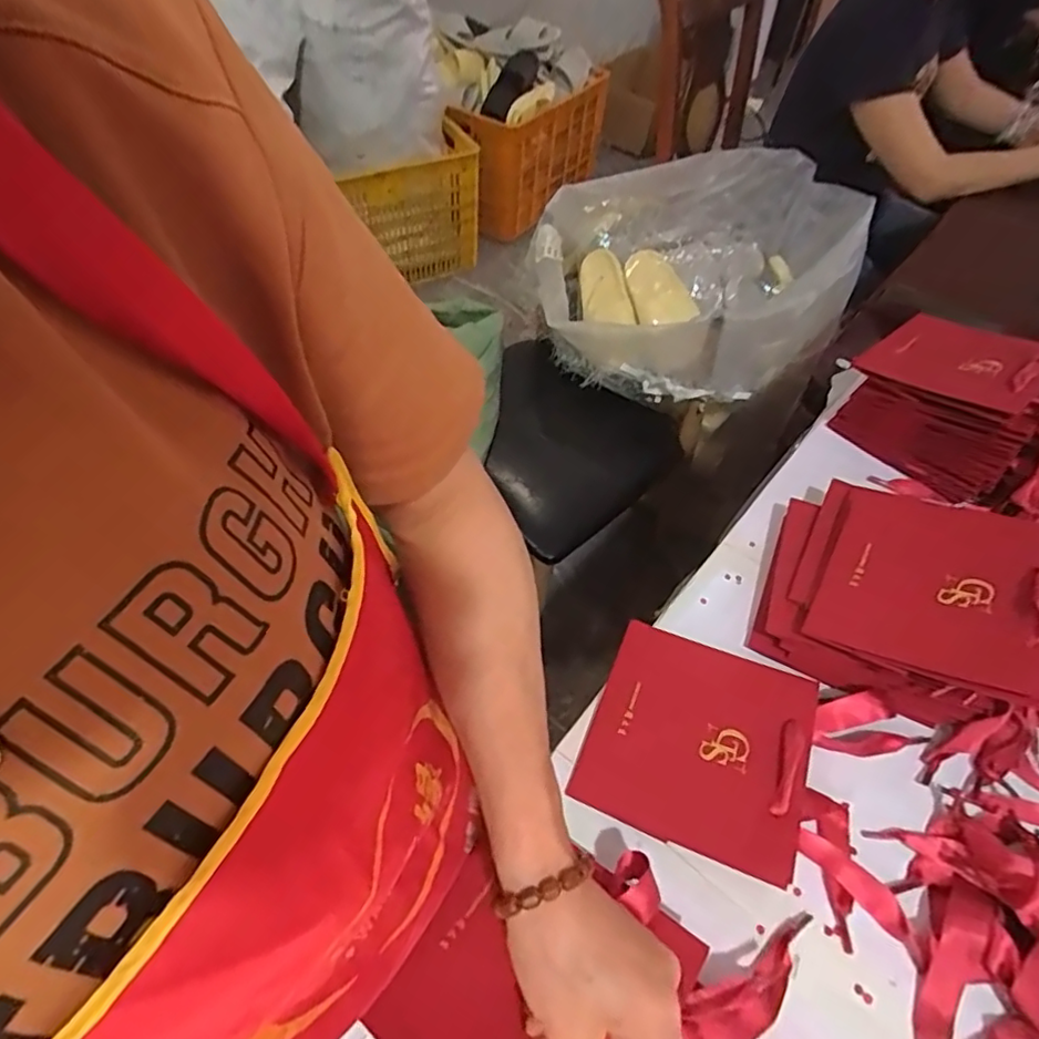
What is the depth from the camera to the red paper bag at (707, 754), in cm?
43.0
